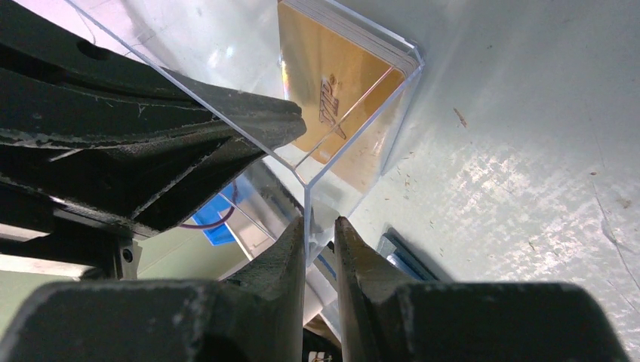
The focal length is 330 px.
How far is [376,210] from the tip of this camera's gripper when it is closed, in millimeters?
68

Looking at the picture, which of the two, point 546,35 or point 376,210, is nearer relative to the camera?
point 546,35

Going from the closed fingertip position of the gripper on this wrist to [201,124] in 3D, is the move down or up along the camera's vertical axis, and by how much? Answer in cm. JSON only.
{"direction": "up", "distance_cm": 3.8}

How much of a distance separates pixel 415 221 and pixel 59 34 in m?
0.165

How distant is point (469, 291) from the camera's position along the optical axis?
0.109ft

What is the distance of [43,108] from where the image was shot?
81mm

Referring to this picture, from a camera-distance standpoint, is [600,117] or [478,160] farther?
[478,160]

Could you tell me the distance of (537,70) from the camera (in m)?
0.082

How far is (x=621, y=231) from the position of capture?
0.087m

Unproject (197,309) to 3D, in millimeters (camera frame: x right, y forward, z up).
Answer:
(-12, 32, -13)

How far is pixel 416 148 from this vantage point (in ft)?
0.457

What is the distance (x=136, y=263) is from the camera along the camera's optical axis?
0.464 ft

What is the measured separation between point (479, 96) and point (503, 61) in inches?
0.54

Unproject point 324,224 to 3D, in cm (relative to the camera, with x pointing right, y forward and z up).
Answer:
(0.1, 14.8, -1.9)

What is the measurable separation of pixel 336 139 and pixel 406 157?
0.033 m

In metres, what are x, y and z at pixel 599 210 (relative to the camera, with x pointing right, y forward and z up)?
(0.077, 0.089, -0.008)

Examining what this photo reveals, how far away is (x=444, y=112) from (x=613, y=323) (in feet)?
0.295

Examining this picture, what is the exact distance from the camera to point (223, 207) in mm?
693

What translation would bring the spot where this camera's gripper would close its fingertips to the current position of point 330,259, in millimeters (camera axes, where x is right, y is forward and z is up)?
(10, 225, -71)

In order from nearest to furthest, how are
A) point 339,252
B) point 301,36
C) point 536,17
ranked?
point 536,17 < point 339,252 < point 301,36

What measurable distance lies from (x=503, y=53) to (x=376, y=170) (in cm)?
8.6

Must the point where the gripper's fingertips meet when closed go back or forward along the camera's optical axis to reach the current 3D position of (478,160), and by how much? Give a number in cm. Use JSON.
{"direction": "back", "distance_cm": 3.5}

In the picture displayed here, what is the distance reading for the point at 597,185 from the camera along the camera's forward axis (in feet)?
0.281

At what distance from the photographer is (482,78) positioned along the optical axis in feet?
0.313

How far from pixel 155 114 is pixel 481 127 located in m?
0.106

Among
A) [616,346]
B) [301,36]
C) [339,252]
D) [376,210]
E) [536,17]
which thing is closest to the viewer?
[616,346]
